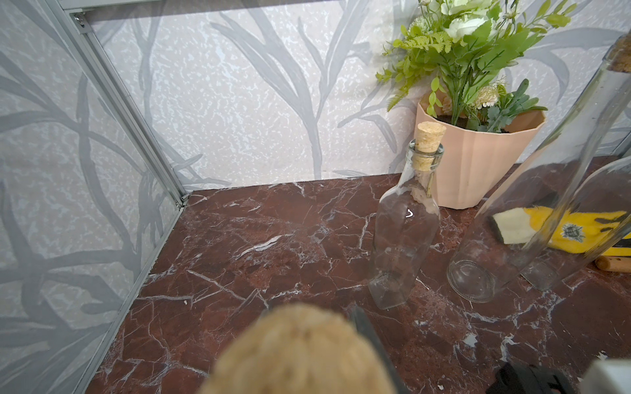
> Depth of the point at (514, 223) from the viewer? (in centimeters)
Roughly 26.1 cm from the viewpoint.
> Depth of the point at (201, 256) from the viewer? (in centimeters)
Roughly 44.8 cm from the viewpoint.
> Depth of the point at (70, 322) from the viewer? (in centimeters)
Roughly 35.3 cm from the viewpoint.
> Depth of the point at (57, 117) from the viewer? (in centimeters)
Roughly 36.0 cm from the viewpoint.
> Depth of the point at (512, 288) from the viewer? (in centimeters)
Roughly 35.7 cm from the viewpoint.
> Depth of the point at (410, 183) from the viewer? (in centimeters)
Roughly 21.9 cm from the viewpoint.
